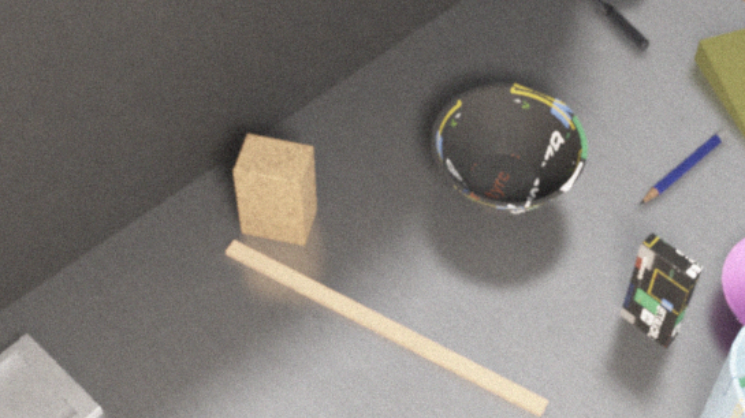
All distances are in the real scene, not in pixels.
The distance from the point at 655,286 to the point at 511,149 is 166 millimetres.
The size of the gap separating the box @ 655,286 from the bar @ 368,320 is 82 millimetres.
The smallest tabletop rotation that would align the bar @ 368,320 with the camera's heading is 60 degrees.
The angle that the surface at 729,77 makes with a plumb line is 80 degrees.
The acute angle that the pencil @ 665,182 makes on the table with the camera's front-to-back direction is 48 degrees.
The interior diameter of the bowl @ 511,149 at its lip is 99 millimetres.
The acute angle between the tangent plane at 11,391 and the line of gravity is 90 degrees.
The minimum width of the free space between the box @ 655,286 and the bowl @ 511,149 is 70 millimetres.
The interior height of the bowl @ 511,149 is 45 millimetres.
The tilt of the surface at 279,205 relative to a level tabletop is 90 degrees.
